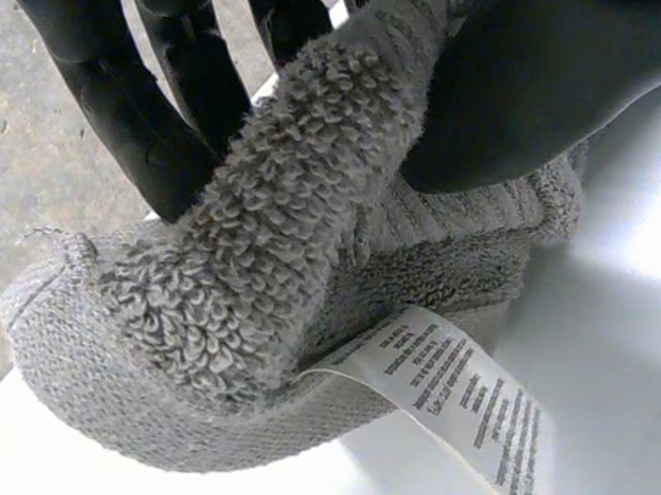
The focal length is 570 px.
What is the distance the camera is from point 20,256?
0.550 meters

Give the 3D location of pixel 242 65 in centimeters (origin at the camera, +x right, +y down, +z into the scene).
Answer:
(-9.5, -19.8, 60.8)

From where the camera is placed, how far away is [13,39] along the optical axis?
51.2cm

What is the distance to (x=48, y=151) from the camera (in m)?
0.543

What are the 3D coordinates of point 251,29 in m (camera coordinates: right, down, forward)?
(-0.085, -0.235, 0.602)

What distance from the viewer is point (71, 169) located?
0.554 metres

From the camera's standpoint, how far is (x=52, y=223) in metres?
0.557

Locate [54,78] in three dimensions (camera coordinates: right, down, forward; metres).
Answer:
(-0.260, -0.160, 0.532)

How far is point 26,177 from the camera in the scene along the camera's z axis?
539 millimetres

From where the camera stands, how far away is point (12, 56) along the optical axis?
0.514m

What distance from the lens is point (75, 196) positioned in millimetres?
561

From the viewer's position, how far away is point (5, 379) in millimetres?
560
